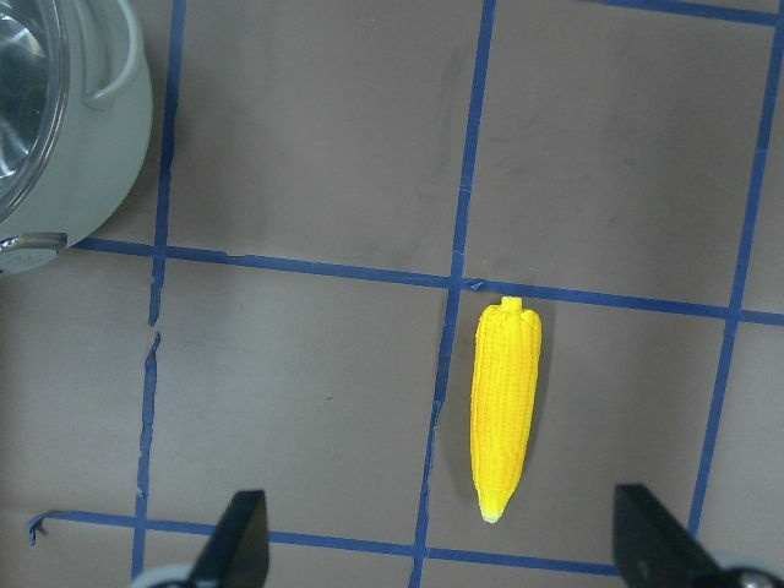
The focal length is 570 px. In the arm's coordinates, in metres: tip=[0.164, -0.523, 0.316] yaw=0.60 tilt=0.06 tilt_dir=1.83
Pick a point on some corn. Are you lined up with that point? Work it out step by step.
Corn: pixel (510, 330)
Spot straight below the gripper: (405, 346)
Offset right in the image ≈ 0.077 m
Offset up in the image ≈ 0.017 m
Image right, in the arm's axes = (cos(yaw), sin(yaw)) = (cos(0.60), sin(0.60)) = (0.825, 0.565)
Image up, in the arm's axes = (-sin(yaw), cos(yaw)) = (-0.565, 0.825)
Move = offset right * image right + offset up * image up = 0.077 * (0.825, 0.565) + 0.017 * (-0.565, 0.825) = (0.054, 0.058) m
Target = tip + move = (0.164, -0.523) + (0.054, 0.058) = (0.218, -0.465) m
Length of the move = sqrt(0.054^2 + 0.058^2) = 0.079 m
Lined up (within 0.02 m)? 0.079 >= 0.02, so no
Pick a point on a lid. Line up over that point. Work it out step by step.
Lid: pixel (28, 101)
Spot straight below the gripper: (405, 346)
Offset right in the image ≈ -0.268 m
Offset up in the image ≈ 0.192 m
Image right, in the arm's axes = (cos(yaw), sin(yaw)) = (cos(0.60), sin(0.60)) = (0.825, 0.565)
Image up, in the arm's axes = (-sin(yaw), cos(yaw)) = (-0.565, 0.825)
Move = offset right * image right + offset up * image up = -0.268 * (0.825, 0.565) + 0.192 * (-0.565, 0.825) = (-0.330, 0.007) m
Target = tip + move = (0.164, -0.523) + (-0.330, 0.007) = (-0.166, -0.516) m
Length of the move = sqrt((-0.330)^2 + 0.007^2) = 0.330 m
Lined up to begin with (within 0.02 m)? 0.330 >= 0.02, so no
